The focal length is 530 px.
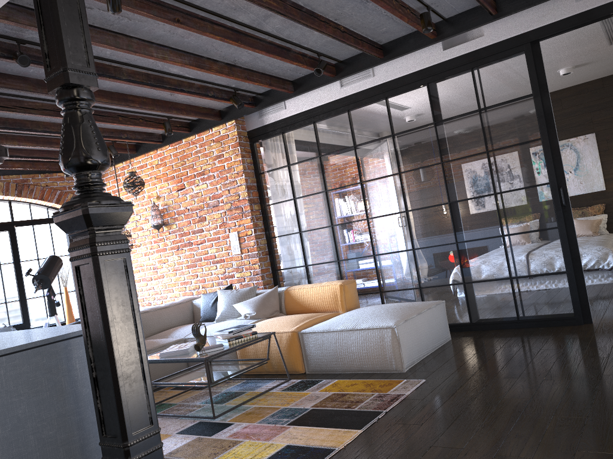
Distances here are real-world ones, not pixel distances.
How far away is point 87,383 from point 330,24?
3.20 metres

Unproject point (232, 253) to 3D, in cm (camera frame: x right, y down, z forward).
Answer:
(-85, 24, 614)

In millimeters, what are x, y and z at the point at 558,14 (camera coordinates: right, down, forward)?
(2012, -1743, 4232)

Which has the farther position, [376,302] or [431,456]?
[376,302]

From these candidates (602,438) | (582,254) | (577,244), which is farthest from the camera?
(582,254)

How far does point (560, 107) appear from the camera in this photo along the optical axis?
8108 millimetres

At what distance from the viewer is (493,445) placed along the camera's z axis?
2.34 meters

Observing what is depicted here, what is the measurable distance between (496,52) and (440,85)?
542 mm

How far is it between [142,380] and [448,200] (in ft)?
12.0

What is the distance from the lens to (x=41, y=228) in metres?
41.2

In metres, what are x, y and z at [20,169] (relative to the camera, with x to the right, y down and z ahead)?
(-3.61, -0.80, 6.69)

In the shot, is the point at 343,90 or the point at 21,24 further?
the point at 343,90

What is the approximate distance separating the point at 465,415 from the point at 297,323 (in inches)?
78.0

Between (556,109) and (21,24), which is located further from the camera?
(556,109)

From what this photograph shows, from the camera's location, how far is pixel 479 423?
8.61 feet

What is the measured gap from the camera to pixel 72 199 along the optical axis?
5.90 ft

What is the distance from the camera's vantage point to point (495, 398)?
9.67ft

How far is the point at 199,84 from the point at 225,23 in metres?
1.27

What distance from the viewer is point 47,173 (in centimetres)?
735

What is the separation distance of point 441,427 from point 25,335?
198 centimetres

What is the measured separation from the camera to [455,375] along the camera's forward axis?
3.53m

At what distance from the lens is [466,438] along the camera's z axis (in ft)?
8.11

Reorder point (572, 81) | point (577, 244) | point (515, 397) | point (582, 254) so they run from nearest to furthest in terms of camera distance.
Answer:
point (515, 397) → point (577, 244) → point (582, 254) → point (572, 81)
